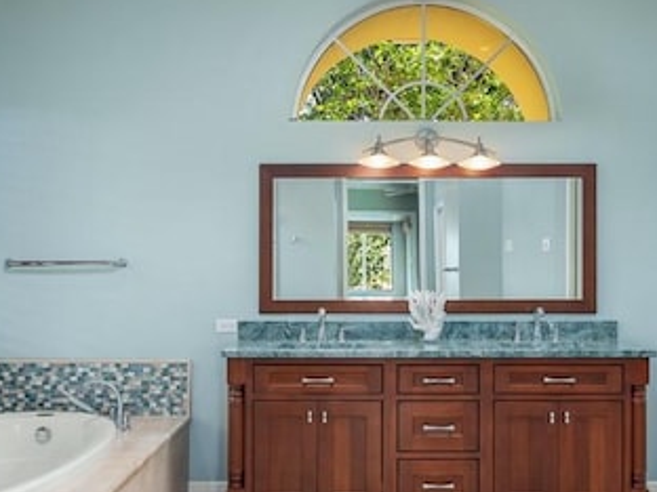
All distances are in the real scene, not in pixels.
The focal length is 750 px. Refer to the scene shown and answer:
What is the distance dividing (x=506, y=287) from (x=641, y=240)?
77 cm

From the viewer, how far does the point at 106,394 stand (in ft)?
13.3

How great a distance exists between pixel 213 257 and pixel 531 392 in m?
1.80

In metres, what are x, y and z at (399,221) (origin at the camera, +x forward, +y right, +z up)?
(4.08, 0.38, 0.13)

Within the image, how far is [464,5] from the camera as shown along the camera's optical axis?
4.14 metres

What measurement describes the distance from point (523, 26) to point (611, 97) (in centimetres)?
62

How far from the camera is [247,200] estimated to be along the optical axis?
4083 mm

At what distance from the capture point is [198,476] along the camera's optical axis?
13.3ft

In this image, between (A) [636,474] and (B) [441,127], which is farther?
(B) [441,127]

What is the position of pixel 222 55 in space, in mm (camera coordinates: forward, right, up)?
(4113, -573, 1028)

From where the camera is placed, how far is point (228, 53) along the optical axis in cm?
411

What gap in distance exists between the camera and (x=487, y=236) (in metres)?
4.07

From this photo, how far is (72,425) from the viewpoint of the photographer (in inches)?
148

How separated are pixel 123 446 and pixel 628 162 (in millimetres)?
2976

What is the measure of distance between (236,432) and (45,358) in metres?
1.26

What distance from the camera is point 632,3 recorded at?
410cm

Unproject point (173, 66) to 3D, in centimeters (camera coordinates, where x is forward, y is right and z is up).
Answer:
(412, -83, 97)

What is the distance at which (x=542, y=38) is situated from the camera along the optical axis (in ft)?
13.5

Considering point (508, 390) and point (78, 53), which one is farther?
point (78, 53)

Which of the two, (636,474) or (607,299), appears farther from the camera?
(607,299)

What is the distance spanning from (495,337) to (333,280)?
3.05ft
